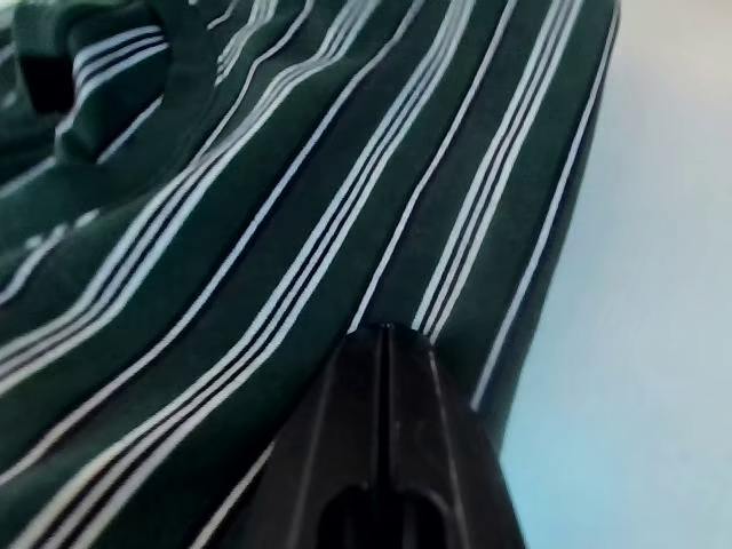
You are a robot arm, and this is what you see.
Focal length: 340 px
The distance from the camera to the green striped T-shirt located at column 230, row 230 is 0.100 m.
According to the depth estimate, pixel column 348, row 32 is 0.138 m from the camera.
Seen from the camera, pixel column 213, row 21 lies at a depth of 0.146 m.
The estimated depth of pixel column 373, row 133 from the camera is 0.117 m.
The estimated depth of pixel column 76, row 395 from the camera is 0.092 m.
